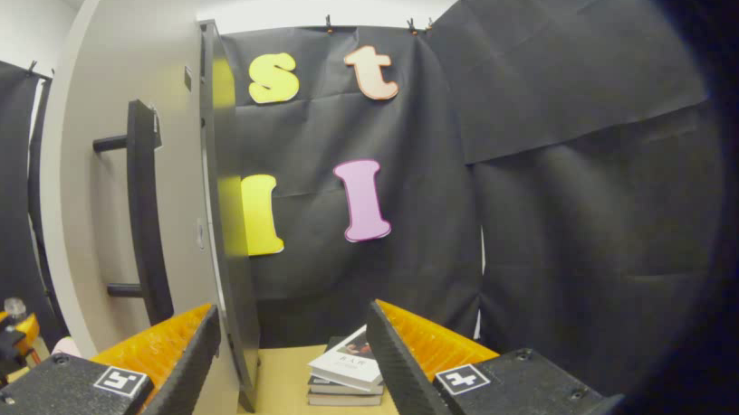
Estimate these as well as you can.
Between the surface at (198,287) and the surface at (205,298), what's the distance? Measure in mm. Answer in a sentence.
A straight line from the surface at (198,287) to the surface at (205,298) would be 32 mm long.
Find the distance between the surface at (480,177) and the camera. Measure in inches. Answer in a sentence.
Along the camera's viewing axis, the surface at (480,177) is 37.0 in out.
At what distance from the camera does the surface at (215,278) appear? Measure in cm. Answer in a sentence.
The z-distance from the camera to the surface at (215,278) is 41.7 cm.
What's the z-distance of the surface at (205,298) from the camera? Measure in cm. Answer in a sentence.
From the lens, the surface at (205,298) is about 33.4 cm away.
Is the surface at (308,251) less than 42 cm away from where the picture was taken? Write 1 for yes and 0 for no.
0
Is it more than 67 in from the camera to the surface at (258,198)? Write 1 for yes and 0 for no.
0
